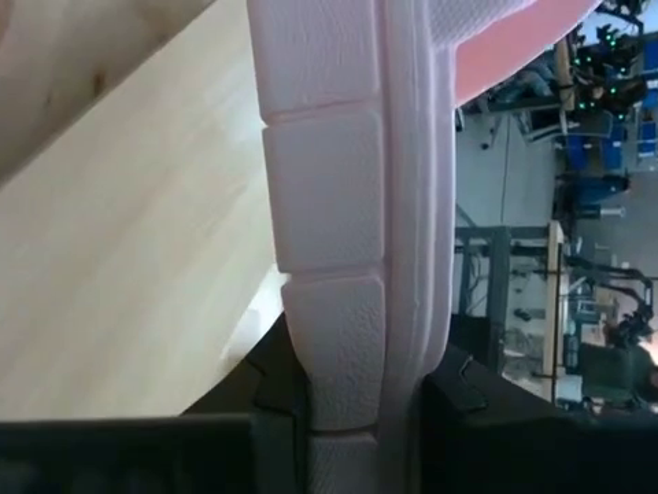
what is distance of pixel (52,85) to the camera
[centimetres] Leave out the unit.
28.6

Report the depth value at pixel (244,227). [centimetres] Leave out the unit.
38.2

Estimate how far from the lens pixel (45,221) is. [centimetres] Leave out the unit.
24.3

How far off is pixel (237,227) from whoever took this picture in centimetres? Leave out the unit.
37.5

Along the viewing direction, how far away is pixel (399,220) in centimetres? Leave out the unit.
7.0

